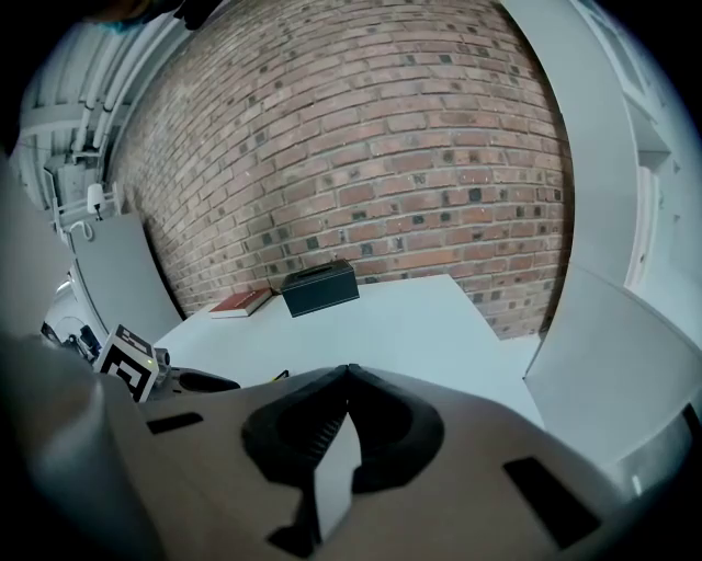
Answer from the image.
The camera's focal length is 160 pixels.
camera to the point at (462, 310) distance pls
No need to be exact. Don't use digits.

thirty-one centimetres

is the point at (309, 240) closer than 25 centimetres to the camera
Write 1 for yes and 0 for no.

0

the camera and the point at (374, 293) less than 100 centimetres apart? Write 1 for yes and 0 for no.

1

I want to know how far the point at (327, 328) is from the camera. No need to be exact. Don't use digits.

thirty-seven centimetres

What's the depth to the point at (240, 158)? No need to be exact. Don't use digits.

forty-five centimetres

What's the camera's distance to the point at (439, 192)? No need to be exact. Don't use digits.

forty-one centimetres

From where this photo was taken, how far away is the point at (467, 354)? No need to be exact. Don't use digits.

twenty-one centimetres

